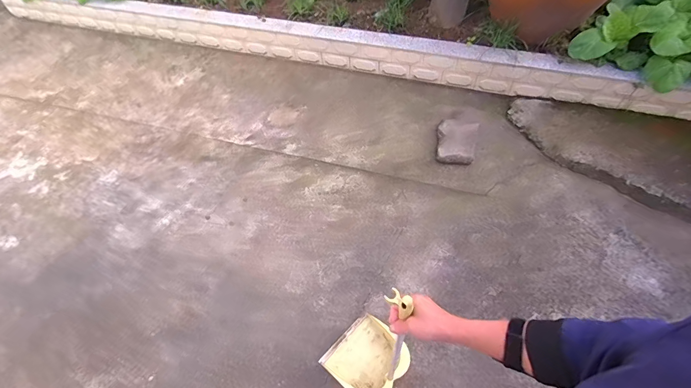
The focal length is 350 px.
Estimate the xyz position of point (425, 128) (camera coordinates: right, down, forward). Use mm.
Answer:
(453, -372, 1977)

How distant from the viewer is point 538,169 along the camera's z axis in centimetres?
175.5

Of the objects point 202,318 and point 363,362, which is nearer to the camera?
point 363,362

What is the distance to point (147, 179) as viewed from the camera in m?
1.920

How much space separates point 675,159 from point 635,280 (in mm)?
710

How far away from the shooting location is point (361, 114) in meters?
2.157

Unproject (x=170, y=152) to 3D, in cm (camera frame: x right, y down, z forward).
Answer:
(-101.3, -24.1, 202.1)

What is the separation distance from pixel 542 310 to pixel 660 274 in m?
0.512

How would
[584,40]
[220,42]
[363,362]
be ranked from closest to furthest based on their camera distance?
[363,362]
[584,40]
[220,42]

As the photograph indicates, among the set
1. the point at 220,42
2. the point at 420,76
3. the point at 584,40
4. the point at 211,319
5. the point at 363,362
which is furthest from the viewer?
the point at 220,42

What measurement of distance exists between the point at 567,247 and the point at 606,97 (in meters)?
0.929

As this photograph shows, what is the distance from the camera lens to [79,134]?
2.176 m

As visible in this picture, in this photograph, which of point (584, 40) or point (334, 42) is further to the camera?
point (334, 42)

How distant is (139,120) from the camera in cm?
221.7

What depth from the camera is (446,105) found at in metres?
2.053

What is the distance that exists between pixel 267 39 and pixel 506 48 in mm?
1501

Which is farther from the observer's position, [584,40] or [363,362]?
[584,40]

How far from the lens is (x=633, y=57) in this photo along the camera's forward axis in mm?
1742

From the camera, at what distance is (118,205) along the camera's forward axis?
1838 millimetres

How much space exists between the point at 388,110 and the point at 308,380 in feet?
4.889

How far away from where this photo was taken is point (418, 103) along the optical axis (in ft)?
6.795

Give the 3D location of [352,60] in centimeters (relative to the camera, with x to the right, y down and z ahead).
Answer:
(4.5, -87.9, 228.8)

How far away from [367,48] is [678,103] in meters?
1.653
